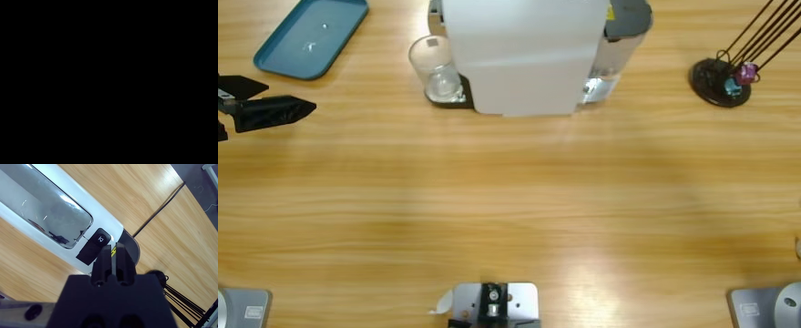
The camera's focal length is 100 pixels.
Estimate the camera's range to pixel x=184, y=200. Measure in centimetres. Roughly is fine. 37 cm.
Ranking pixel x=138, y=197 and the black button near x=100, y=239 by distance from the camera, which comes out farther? Pixel x=138, y=197.
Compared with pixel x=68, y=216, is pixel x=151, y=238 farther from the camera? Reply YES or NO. YES.
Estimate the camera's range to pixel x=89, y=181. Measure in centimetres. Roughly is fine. 30 cm.
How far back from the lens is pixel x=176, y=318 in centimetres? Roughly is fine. 47 cm.
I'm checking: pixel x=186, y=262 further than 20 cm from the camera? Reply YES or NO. YES.
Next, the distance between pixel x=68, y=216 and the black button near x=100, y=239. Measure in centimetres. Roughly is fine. 4 cm.
